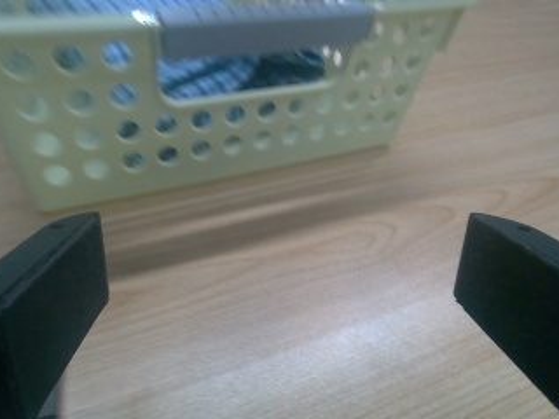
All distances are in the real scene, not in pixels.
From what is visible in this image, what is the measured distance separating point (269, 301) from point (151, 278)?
48 mm

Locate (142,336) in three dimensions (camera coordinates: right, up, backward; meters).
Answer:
(-0.048, -0.045, -0.129)

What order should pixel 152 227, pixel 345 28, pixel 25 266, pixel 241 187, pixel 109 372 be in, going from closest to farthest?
pixel 25 266 → pixel 109 372 → pixel 345 28 → pixel 152 227 → pixel 241 187

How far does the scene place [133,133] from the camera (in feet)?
0.49

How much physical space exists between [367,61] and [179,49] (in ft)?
0.29

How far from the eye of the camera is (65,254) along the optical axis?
0.07 meters

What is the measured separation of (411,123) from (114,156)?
191mm

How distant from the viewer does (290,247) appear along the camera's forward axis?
0.552ft

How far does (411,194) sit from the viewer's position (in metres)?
0.20

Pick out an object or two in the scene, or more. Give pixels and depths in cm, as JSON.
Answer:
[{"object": "basket", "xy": [93, 157], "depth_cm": 14.9}, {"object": "cloth", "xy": [226, 74], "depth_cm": 19.6}]

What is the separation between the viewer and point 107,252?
15.3 cm

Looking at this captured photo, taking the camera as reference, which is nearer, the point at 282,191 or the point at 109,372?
the point at 109,372

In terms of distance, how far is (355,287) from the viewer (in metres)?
0.16

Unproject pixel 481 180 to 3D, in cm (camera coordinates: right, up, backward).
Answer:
(11.2, 1.6, -22.1)

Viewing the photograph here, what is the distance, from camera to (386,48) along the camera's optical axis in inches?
6.77

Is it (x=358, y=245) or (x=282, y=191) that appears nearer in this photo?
(x=358, y=245)

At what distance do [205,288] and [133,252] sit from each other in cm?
3.6

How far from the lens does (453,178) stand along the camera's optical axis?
0.22m
